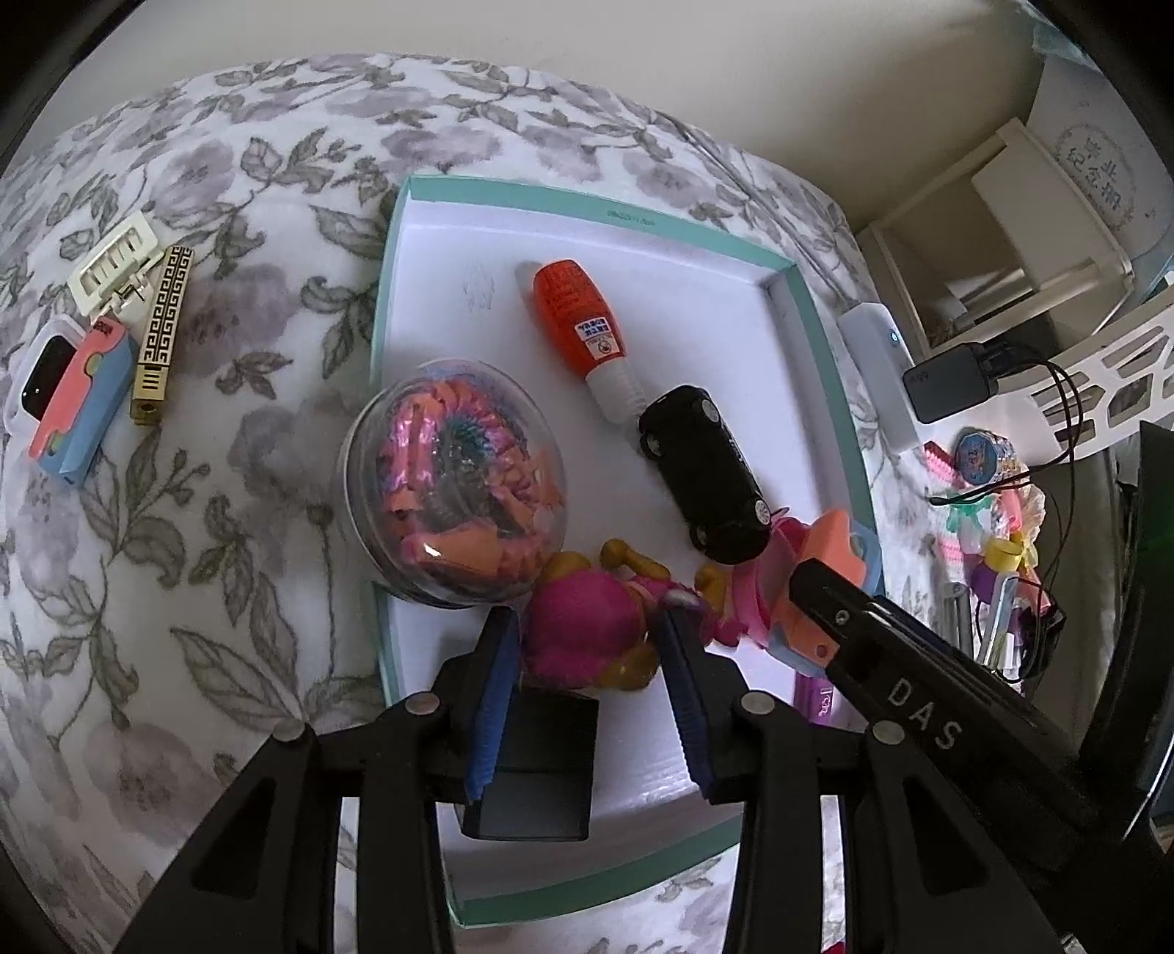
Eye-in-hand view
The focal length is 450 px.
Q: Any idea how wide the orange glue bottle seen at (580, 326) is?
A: 0.026 meters
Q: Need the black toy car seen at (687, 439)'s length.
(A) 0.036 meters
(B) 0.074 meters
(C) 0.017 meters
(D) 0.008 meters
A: (B)
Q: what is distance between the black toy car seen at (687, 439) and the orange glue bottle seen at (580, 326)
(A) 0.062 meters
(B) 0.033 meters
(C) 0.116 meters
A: (A)
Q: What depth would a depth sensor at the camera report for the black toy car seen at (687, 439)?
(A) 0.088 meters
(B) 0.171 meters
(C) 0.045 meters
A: (B)
